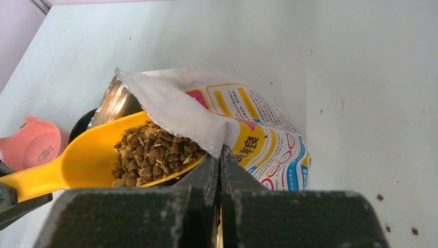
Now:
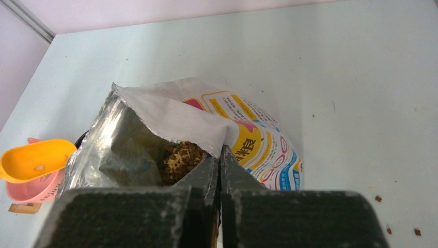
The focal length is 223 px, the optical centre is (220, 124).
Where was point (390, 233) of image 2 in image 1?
[389, 231]
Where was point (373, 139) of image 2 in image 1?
[379, 138]
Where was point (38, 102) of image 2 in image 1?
[34, 78]
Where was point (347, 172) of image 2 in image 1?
[351, 170]
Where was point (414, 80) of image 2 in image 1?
[425, 82]
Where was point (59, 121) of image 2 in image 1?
[57, 99]
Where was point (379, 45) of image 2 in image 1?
[393, 43]
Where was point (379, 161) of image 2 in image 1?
[383, 161]
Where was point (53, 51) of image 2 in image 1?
[50, 24]
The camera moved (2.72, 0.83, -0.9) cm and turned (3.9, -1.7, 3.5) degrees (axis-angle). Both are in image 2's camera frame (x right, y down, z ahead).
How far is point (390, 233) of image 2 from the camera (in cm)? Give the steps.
In image 1: (389, 231)
Lens distortion: small
Without the rotation = (389, 231) rotated by (-3.9, 1.7, -3.5) degrees = (413, 242)
Shift in x = 413 - 390 = 23 px
Pixels from centre = 413 - 220 = 193 px
Depth = (focal length · move right - pixels from centre · move ahead) / shift = (223 · 2.72 - 193 · (-0.9)) / 23 = (606.56 - (-173.7)) / 23 = 780.26 / 23 = 33.9 cm
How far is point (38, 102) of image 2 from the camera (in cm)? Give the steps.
In image 1: (34, 78)
Lens distortion: small
Without the rotation = (34, 78) rotated by (-3.9, 1.7, -3.5) degrees = (45, 105)
Shift in x = 45 - 38 = 7 px, too small to triangulate
Estimated depth ≈ 63.4 cm
